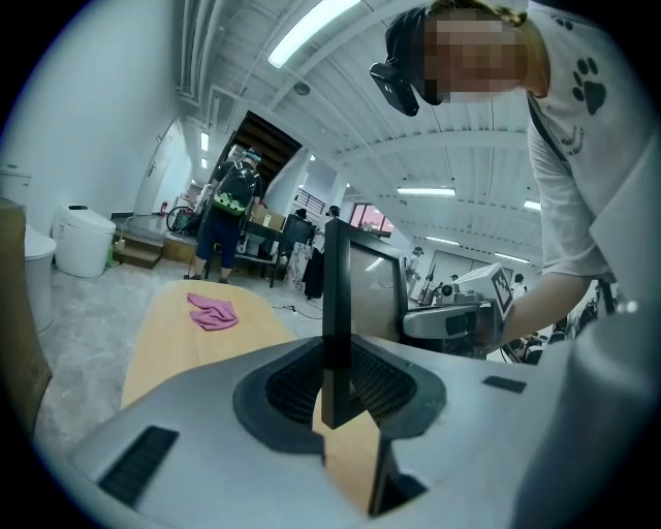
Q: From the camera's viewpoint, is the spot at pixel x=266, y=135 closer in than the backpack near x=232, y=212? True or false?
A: false
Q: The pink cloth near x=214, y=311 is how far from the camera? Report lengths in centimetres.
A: around 44.9 centimetres
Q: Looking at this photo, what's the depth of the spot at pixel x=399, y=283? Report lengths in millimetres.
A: around 148 millimetres
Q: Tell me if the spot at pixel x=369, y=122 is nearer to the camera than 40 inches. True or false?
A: false
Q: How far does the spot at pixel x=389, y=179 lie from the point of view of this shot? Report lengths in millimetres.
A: around 3018 millimetres
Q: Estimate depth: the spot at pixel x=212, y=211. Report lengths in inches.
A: around 48.6 inches
